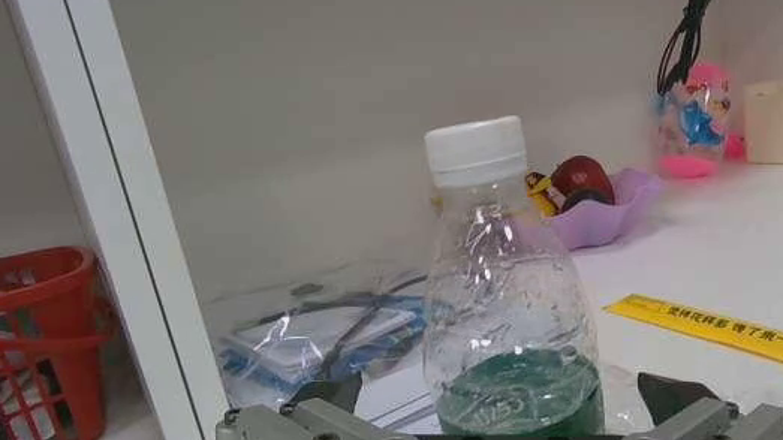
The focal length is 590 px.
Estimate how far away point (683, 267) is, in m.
0.548
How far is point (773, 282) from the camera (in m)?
0.481
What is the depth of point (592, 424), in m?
0.194
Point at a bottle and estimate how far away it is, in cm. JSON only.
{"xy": [511, 353], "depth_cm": 18.2}
